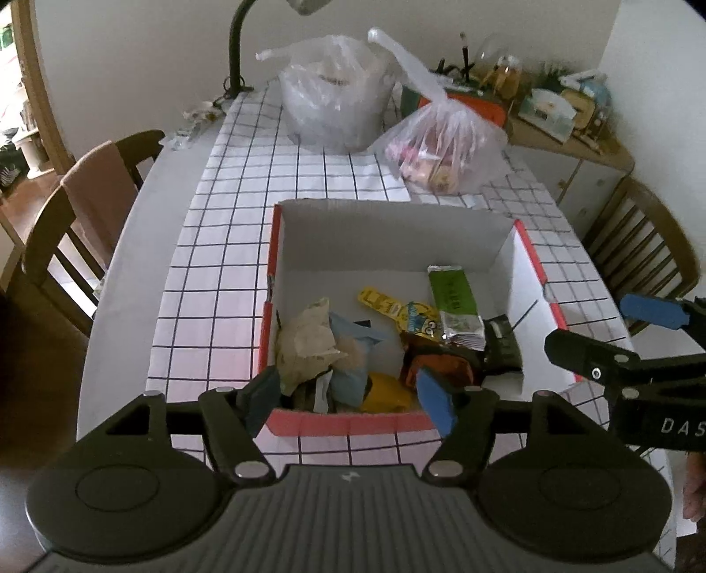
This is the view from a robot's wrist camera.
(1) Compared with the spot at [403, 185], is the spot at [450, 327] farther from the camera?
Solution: nope
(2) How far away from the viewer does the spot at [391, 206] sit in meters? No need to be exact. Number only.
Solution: 0.33
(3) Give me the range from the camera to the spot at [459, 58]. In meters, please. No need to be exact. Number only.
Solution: 0.74
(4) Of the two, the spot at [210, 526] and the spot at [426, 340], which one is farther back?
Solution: spot at [426, 340]
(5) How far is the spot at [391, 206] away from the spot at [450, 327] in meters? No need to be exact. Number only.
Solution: 0.14
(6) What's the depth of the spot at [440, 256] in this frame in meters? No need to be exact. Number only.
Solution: 0.40
